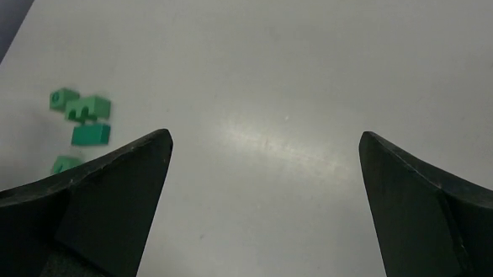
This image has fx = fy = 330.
Only counting the approach direction, the green brick at (x=96, y=134) is forward of the fingertip plane by 186 millimetres.
Compared with the jaws, the green brick at (x=96, y=134) is off to the left.
